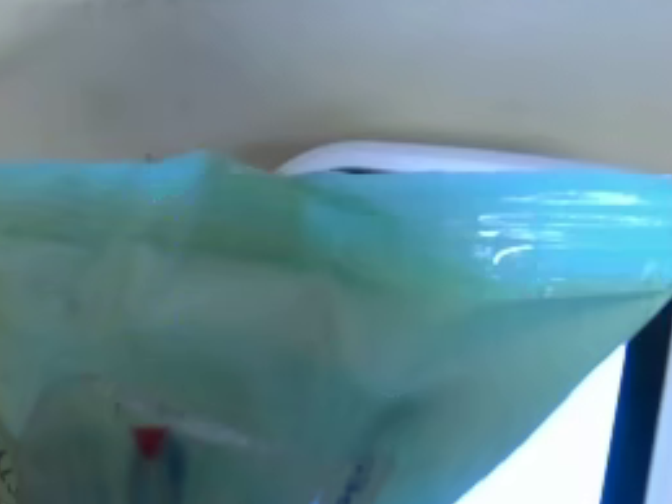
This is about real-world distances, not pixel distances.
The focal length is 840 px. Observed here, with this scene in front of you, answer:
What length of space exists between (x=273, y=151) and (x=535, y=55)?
0.082 meters

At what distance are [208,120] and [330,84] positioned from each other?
0.043 m

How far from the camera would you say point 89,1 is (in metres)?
0.222

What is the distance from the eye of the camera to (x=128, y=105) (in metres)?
0.252

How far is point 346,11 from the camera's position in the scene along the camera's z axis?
0.207 meters

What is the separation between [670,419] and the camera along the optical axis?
0.150 meters

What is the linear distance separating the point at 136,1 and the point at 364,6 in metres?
0.060

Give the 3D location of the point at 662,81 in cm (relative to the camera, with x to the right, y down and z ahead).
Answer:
(7.1, -3.7, 20.3)

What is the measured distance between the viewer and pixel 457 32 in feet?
0.671

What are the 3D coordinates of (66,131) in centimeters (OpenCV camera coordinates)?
(-8.9, -4.0, 27.1)

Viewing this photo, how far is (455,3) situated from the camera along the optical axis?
198 millimetres

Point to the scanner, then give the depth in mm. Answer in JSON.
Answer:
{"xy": [662, 440], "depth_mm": 149}

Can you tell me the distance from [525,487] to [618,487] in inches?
0.60

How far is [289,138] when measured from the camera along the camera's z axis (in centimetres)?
24.7

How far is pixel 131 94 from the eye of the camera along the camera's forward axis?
0.249 m
